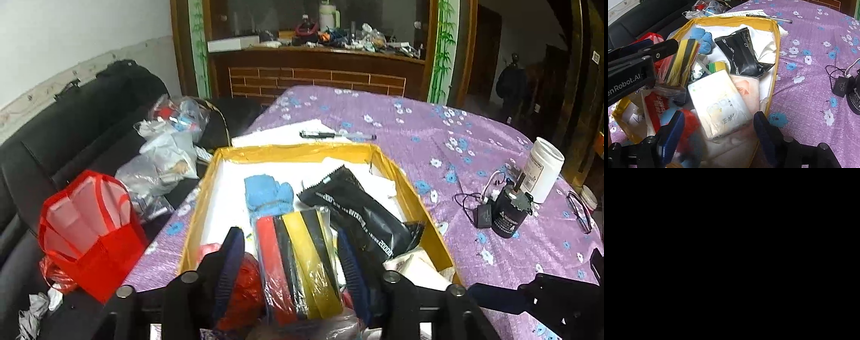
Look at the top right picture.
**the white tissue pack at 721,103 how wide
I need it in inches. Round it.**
2in

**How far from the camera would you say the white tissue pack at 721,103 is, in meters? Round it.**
0.13m

